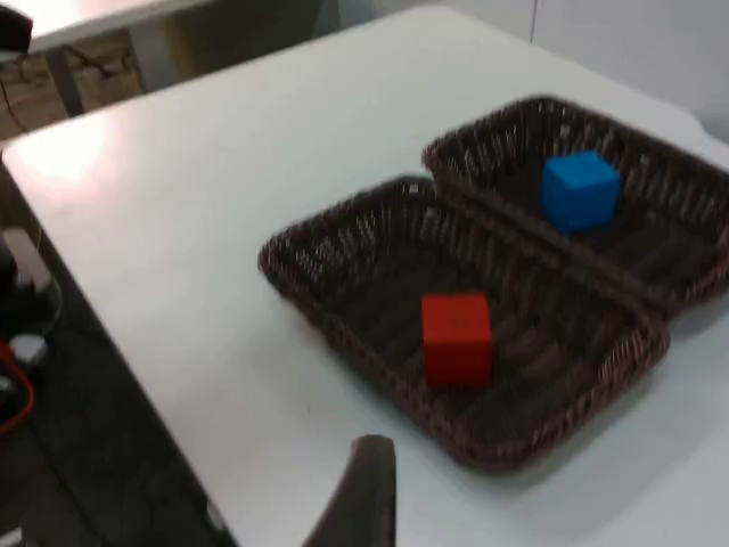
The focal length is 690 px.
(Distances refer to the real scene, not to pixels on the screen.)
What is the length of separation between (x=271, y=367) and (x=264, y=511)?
128 millimetres

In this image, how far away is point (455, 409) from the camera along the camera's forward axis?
507mm

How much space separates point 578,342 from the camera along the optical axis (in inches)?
21.23

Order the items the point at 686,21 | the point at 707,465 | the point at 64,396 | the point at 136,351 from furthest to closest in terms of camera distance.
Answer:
1. the point at 64,396
2. the point at 686,21
3. the point at 136,351
4. the point at 707,465

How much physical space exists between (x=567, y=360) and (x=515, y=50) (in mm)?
593

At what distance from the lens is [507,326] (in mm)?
567

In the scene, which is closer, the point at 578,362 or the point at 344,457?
the point at 344,457

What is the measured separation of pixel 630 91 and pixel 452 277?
0.435 m

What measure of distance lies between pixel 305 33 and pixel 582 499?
121.0 centimetres

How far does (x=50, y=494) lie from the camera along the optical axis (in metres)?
1.330

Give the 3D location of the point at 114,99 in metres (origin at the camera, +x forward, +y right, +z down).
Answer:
(2.281, -0.809, -0.631)

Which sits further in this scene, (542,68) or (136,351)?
(542,68)

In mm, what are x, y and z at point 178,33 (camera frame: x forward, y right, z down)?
(1566, -413, -581)

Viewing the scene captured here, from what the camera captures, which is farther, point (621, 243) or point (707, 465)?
point (621, 243)

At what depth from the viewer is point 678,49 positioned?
2.654 feet

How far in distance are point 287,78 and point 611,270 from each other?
58.0 cm

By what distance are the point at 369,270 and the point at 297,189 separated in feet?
0.559

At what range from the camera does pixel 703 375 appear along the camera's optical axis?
0.536m

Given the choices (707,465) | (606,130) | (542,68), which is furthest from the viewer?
(542,68)

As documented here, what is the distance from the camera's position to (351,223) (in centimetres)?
62.3

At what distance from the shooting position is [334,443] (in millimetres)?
504

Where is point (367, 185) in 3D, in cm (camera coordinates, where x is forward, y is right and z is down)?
(74.9, 0.5, -11.7)

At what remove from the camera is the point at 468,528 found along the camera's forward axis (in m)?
0.451
